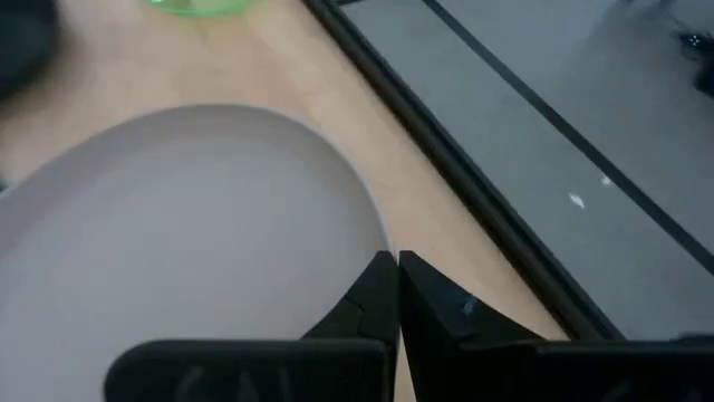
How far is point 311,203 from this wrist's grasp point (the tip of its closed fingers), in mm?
45

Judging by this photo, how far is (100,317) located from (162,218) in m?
0.043

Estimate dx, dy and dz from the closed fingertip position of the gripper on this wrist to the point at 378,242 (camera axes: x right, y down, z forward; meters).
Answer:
(-0.004, -0.005, 0.012)

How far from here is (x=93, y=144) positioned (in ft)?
0.482

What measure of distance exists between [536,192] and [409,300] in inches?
49.95

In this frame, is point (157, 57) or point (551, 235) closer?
point (157, 57)

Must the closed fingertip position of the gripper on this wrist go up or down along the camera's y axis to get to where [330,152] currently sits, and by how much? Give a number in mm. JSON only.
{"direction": "up", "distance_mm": 38}

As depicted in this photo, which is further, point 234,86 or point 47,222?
point 234,86

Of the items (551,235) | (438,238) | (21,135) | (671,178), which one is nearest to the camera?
(438,238)

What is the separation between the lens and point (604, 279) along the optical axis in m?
1.055

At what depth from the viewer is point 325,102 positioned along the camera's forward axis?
334 millimetres

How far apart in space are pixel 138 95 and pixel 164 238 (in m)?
0.241

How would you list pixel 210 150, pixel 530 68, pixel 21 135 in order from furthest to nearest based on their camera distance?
pixel 530 68 → pixel 21 135 → pixel 210 150

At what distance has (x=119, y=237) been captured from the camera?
0.146m

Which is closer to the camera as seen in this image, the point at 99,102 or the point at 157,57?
the point at 99,102

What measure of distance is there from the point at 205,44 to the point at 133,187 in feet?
0.896

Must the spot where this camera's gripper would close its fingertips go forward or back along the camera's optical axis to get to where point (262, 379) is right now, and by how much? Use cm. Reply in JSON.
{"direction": "back", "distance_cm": 7.3}

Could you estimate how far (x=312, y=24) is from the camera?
39.3 centimetres

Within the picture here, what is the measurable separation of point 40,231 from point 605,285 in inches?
49.41

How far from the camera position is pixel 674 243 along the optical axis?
1150 millimetres

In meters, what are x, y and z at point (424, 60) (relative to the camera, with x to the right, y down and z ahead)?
(0.272, -0.598, 1.516)

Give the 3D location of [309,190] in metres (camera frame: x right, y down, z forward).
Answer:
(-0.019, -0.005, 0.139)

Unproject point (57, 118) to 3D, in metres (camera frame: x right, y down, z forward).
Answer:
(-0.258, -0.072, 0.306)

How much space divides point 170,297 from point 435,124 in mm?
236

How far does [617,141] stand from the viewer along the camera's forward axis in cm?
135.6

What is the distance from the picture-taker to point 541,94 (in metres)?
1.457

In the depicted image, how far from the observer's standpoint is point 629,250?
112.1 centimetres
